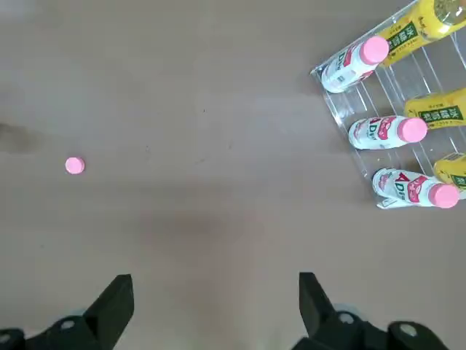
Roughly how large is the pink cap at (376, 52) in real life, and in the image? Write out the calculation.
Physical size ≈ 3.9 cm
Opposite edges: (365, 41), (383, 59)
Size in the image = √((383 − 365)² + (59 − 41)²) = 25 px
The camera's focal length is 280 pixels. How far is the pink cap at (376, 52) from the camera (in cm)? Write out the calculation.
Distance from the camera = focal length × physical size ÷ size in the image = 280 × 3.9 ÷ 25 = 43.7 cm
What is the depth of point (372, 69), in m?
0.463
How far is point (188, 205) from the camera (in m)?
0.666
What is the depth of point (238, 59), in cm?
62.5
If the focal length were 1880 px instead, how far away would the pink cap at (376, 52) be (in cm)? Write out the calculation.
Distance from the camera = focal length × physical size ÷ size in the image = 1880 × 3.9 ÷ 25 = 293.3 cm
